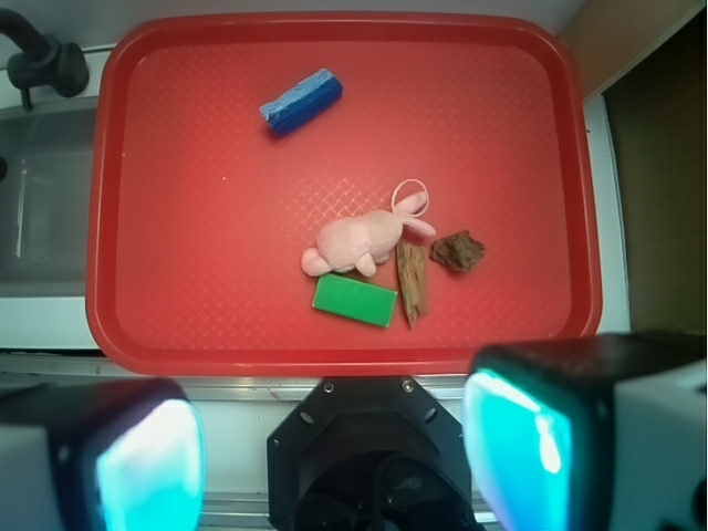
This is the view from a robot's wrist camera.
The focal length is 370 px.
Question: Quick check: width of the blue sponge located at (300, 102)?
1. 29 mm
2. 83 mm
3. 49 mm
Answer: 1

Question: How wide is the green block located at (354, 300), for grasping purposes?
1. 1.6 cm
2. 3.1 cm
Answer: 2

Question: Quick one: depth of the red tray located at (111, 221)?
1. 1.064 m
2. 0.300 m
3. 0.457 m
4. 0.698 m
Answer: 2

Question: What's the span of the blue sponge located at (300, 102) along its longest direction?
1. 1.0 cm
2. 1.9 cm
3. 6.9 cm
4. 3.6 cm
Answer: 3

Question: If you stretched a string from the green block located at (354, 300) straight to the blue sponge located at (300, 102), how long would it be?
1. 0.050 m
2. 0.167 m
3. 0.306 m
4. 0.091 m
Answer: 2

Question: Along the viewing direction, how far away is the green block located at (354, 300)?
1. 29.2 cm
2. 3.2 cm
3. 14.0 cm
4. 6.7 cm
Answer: 1

